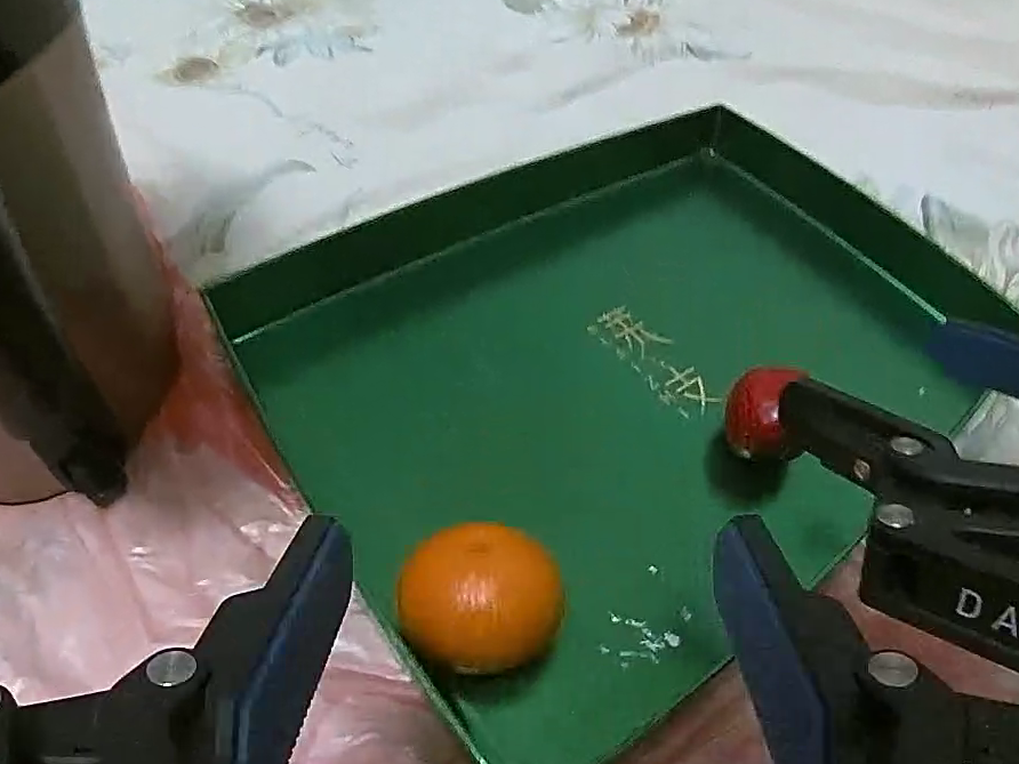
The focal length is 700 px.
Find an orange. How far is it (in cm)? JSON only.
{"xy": [481, 600], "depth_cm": 17.0}
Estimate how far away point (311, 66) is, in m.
0.419
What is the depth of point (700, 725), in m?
0.176
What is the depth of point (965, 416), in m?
0.253
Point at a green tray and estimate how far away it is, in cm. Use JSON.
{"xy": [526, 346], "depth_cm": 28.1}
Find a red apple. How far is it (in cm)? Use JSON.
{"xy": [754, 429], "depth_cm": 22.8}
